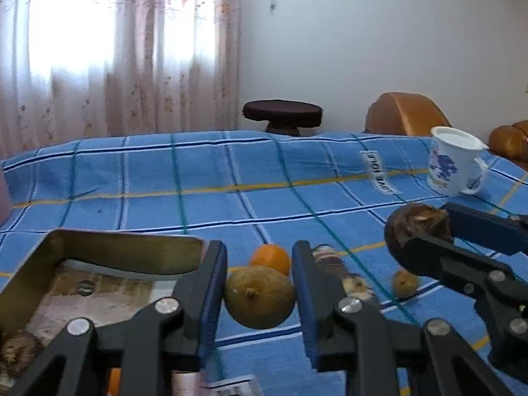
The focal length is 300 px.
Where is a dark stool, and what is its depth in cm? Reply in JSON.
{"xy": [282, 115], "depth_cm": 206.7}
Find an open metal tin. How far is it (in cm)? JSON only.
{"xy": [122, 246], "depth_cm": 22.5}
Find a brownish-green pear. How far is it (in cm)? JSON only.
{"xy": [260, 303], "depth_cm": 9.7}
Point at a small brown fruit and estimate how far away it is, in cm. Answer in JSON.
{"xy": [406, 282], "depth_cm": 21.6}
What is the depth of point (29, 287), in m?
0.169
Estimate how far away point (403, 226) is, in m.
0.132
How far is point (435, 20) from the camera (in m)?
1.964
